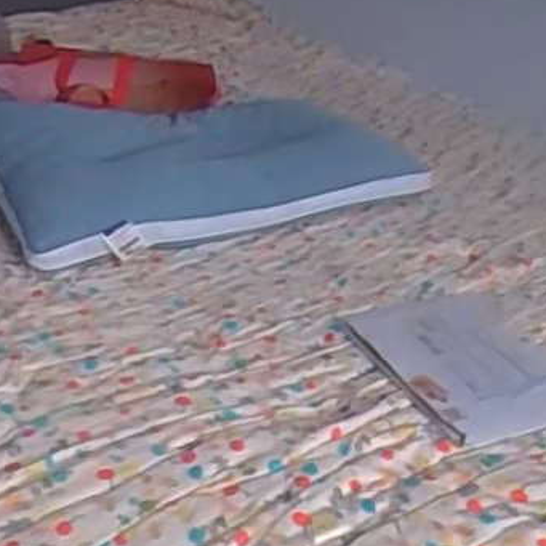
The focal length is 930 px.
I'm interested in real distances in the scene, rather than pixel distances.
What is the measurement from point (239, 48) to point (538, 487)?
1575 millimetres

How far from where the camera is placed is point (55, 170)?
59.94 inches

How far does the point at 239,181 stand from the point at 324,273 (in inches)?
9.49

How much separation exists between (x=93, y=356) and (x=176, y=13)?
1.622 metres

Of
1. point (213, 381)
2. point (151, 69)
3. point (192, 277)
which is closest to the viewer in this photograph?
point (213, 381)

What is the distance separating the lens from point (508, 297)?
4.447ft

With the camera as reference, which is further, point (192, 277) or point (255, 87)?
point (255, 87)

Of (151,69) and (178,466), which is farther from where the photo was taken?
(151,69)

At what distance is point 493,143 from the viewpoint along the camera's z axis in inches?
71.66

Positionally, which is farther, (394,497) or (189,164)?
(189,164)

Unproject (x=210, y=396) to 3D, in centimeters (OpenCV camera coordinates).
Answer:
(-7.6, 15.0, 112.6)

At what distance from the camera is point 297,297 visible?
1361mm

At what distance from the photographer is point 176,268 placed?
143.5 centimetres

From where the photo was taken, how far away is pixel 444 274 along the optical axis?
1419mm

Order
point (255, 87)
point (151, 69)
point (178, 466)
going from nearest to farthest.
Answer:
1. point (178, 466)
2. point (151, 69)
3. point (255, 87)

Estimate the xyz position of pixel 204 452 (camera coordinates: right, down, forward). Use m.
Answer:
(-0.076, 0.199, 1.027)

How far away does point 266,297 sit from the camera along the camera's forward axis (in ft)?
4.463

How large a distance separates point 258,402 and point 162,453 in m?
0.151

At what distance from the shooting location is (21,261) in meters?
1.424

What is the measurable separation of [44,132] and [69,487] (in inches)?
30.53

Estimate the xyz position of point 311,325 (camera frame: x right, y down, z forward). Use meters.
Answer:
(0.053, 0.073, 1.289)

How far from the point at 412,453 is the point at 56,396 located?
435 millimetres

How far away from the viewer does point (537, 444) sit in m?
1.052
